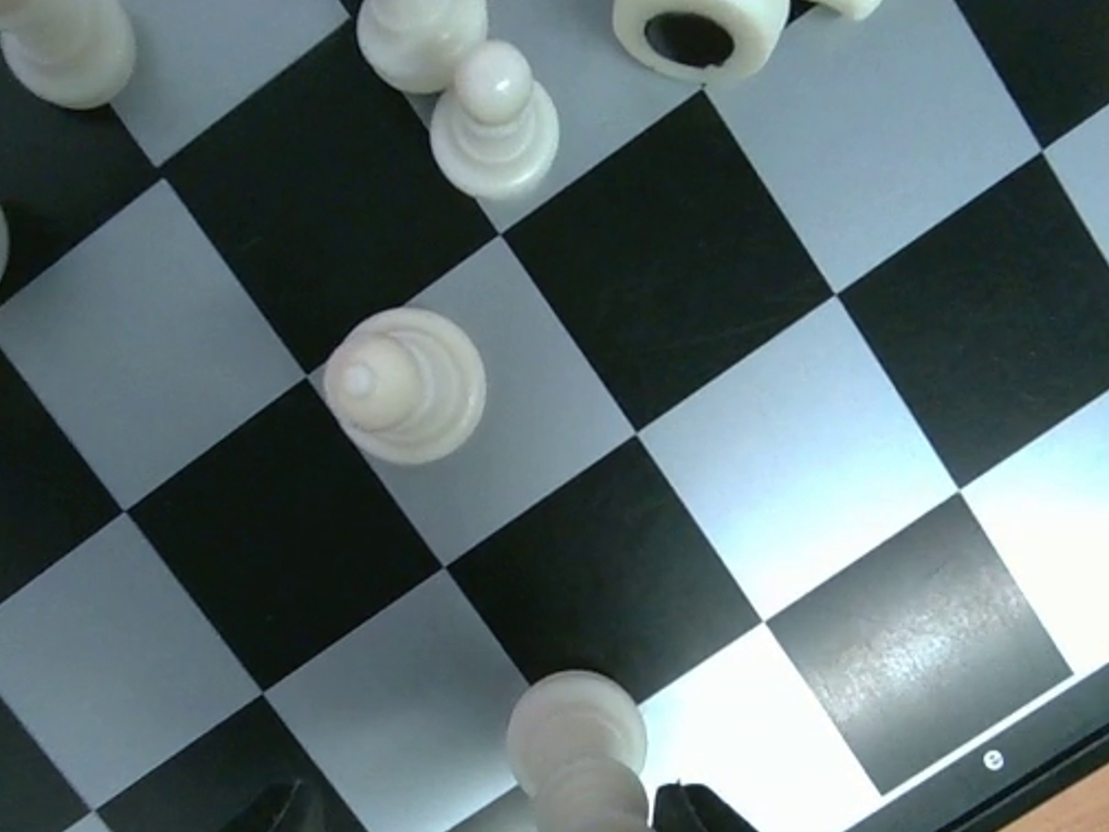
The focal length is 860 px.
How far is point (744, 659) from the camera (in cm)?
11.9
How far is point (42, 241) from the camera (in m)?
0.11
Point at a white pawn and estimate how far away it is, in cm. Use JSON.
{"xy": [496, 126], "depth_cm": 9.8}
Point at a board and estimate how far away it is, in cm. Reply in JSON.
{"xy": [828, 467], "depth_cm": 11.5}
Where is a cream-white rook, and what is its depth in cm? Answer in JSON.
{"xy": [69, 42], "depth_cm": 10.0}
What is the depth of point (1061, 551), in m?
0.12
